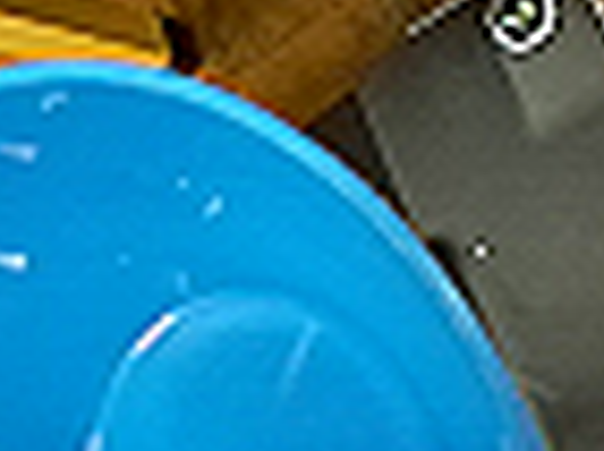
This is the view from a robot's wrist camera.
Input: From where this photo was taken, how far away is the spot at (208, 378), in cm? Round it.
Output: 19
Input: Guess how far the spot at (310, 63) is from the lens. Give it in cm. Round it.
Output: 107
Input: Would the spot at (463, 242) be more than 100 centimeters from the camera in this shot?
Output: nope
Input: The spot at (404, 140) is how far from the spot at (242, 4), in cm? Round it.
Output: 56
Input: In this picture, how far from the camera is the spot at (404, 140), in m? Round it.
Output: 0.67
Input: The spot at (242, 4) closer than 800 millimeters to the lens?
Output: nope
